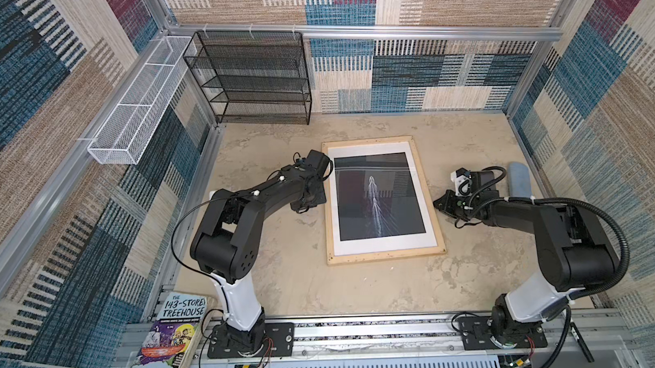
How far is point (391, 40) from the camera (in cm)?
103.0
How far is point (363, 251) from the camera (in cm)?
91.1
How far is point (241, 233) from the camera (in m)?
0.495
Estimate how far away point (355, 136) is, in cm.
116.7
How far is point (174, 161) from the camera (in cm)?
100.1
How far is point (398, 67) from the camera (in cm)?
111.6
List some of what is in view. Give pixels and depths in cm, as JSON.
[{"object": "colourful treehouse book", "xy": [179, 320], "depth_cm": 75.9}, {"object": "black wire shelf rack", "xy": [247, 77], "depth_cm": 112.8}, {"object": "white wire mesh basket", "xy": [125, 137], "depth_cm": 71.5}]
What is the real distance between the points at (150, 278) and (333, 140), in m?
0.699
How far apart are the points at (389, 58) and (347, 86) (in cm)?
19.2
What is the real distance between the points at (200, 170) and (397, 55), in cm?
82.4
